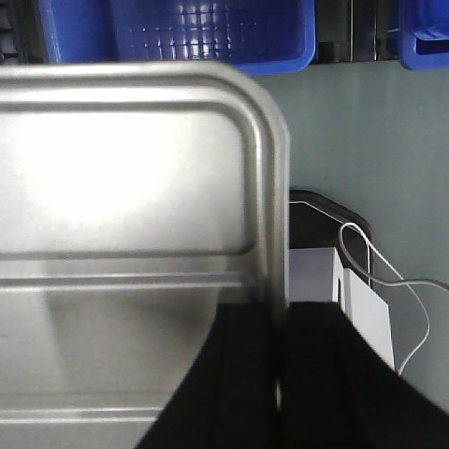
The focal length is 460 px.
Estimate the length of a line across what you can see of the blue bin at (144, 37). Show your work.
Actual size ≈ 32.3 cm
Endpoints: (45, 37), (314, 37)
Size in the image = 314 - 45 = 269 px
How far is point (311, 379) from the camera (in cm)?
8.9
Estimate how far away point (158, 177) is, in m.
0.126
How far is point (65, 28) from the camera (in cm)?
58.5
